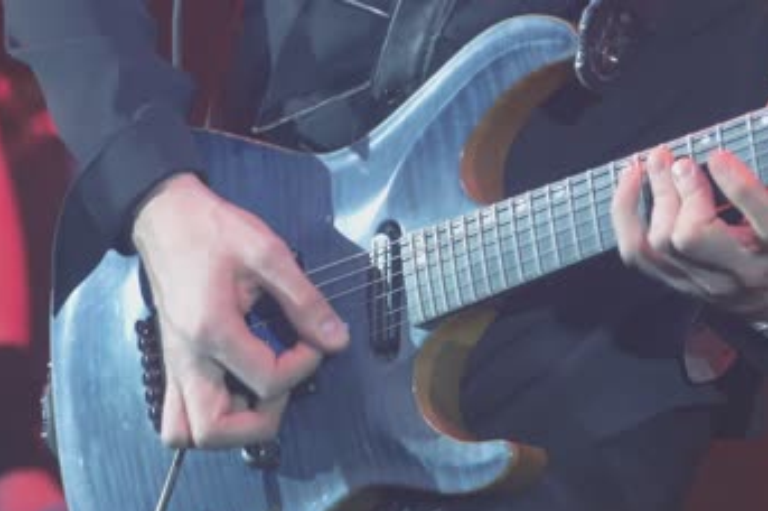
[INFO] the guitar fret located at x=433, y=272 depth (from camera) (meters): 1.3
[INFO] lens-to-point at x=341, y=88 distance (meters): 1.5
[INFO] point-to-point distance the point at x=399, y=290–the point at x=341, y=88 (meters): 0.2
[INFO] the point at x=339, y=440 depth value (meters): 1.4
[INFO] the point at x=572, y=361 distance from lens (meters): 1.4
